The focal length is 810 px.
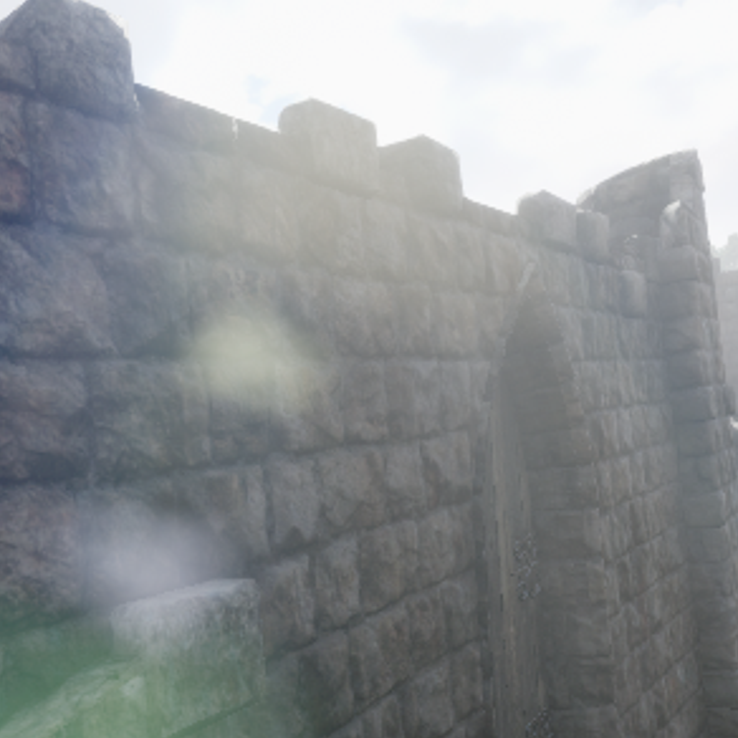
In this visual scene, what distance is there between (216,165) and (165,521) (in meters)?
1.44

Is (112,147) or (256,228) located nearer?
(112,147)

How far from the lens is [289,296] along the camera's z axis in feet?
11.8

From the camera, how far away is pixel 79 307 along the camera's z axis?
8.33 feet

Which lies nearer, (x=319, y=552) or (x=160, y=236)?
(x=160, y=236)

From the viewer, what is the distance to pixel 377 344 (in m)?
4.20

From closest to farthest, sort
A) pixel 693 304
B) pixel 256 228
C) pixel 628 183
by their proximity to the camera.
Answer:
pixel 256 228 < pixel 693 304 < pixel 628 183

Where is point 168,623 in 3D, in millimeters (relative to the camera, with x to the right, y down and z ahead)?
(-597, 755, 2278)

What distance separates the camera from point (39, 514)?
2291 millimetres

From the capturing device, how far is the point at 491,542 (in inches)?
233

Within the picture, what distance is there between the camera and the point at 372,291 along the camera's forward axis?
4204 millimetres

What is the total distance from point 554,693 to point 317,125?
4861mm

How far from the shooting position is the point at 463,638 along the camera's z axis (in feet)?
15.6

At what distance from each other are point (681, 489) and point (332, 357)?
632cm

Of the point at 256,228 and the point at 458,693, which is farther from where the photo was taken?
the point at 458,693

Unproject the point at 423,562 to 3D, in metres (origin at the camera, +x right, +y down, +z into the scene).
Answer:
(0.27, 1.05, 4.42)

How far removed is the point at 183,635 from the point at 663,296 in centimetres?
793

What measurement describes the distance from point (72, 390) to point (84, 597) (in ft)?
2.18

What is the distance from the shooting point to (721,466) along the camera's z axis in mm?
9329

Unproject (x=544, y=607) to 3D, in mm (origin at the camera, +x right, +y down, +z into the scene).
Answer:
(1323, 1897, 6608)

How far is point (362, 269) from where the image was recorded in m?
4.14

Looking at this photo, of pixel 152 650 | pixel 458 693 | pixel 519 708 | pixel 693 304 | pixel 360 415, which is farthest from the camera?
pixel 693 304

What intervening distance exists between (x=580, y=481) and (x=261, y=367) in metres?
4.03
